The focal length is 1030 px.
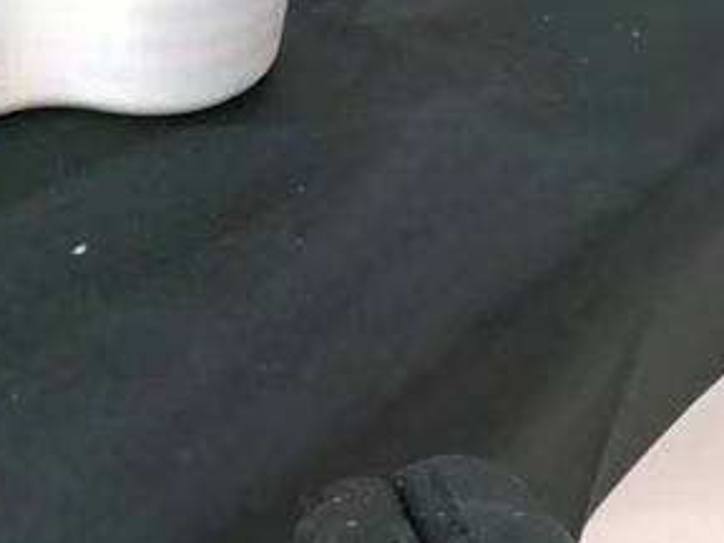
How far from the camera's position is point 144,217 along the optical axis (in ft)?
0.654

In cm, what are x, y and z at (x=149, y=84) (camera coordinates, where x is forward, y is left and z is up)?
(21.3, 4.3, 3.7)

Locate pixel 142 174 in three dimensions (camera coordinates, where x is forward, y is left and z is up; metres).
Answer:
(0.208, 0.044, 0.019)

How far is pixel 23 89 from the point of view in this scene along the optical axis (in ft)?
0.678

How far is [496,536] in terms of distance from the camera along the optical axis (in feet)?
0.236

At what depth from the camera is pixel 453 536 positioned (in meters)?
0.072

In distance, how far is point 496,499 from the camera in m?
0.078

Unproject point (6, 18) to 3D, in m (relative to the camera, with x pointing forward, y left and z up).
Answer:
(0.193, 0.065, 0.046)

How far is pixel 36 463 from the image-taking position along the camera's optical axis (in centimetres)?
15.3

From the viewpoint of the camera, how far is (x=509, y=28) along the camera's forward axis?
0.937 ft

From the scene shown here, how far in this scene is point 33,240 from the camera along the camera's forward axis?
0.189 m

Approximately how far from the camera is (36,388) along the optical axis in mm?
165
